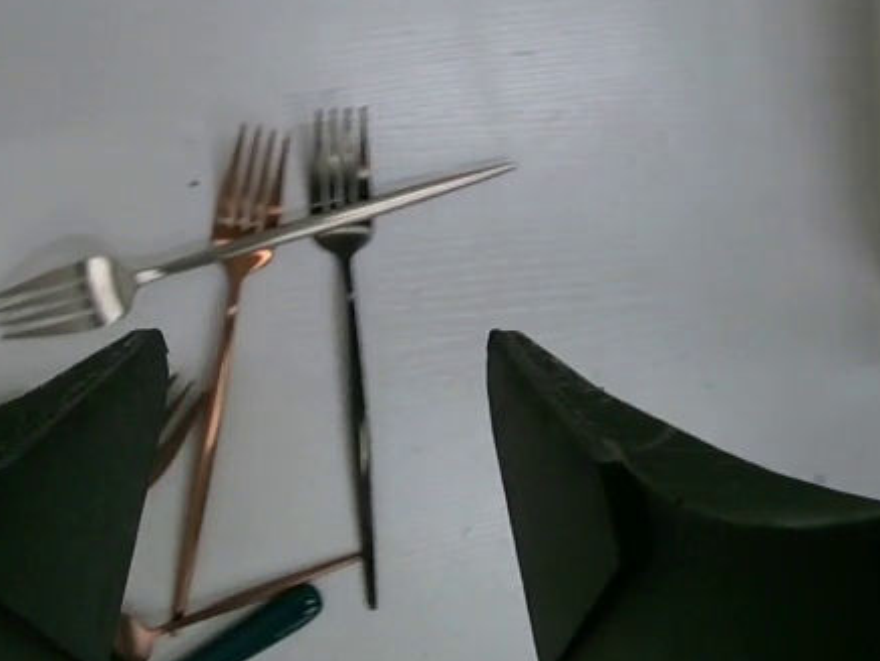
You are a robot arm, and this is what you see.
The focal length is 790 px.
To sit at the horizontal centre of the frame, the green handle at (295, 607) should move right.
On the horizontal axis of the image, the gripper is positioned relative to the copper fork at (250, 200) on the right.
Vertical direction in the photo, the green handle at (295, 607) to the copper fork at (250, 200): up.
